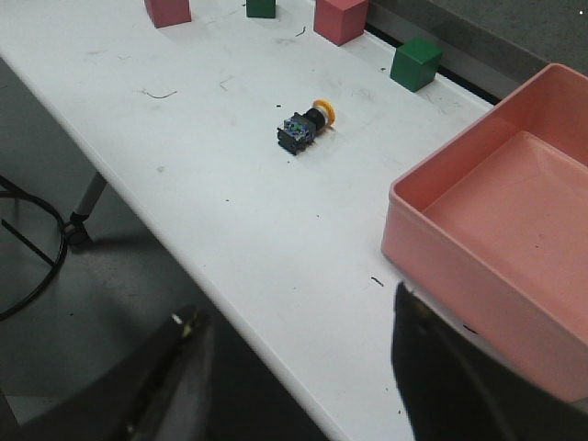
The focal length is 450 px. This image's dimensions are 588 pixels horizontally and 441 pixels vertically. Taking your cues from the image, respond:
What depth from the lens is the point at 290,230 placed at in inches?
20.02

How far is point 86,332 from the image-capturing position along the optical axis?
118.6cm

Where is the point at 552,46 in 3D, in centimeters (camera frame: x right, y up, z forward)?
(33.1, 20.7, 57.8)

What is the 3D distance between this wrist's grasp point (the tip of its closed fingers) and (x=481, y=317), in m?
0.352

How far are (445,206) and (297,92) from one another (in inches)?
10.54

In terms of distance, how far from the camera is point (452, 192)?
54.3 cm

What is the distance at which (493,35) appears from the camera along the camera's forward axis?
59.0 cm

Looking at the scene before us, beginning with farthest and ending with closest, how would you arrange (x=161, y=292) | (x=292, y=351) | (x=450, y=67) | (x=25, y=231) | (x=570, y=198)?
(x=25, y=231), (x=161, y=292), (x=450, y=67), (x=570, y=198), (x=292, y=351)

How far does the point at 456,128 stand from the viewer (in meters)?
0.618

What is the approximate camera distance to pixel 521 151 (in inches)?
23.17

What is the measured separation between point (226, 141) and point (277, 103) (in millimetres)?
104

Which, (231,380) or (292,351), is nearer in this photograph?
(292,351)

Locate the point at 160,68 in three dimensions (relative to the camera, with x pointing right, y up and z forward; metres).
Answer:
(-0.192, 0.208, 0.668)

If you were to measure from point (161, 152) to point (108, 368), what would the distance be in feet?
2.587

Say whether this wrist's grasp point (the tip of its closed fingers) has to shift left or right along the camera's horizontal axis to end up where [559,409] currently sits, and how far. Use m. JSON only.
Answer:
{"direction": "right", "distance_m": 0.036}

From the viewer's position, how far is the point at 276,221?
51.4 cm

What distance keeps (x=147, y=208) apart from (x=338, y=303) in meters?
0.239

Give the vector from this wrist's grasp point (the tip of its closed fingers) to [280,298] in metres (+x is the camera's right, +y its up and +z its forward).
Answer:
(-0.014, -0.057, 0.340)

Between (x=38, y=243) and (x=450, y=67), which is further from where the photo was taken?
(x=38, y=243)

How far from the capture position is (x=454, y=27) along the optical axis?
0.627 meters

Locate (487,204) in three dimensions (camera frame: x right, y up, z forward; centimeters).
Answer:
(23.0, 0.6, 53.4)

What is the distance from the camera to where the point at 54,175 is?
147.6cm

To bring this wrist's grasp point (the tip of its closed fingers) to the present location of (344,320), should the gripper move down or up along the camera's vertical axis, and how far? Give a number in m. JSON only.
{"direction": "down", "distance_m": 0.077}

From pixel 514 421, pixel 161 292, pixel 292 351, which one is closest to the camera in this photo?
pixel 514 421

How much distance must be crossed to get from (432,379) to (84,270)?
1358mm

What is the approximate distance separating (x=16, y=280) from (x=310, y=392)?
116.5 centimetres

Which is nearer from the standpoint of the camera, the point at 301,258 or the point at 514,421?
the point at 514,421
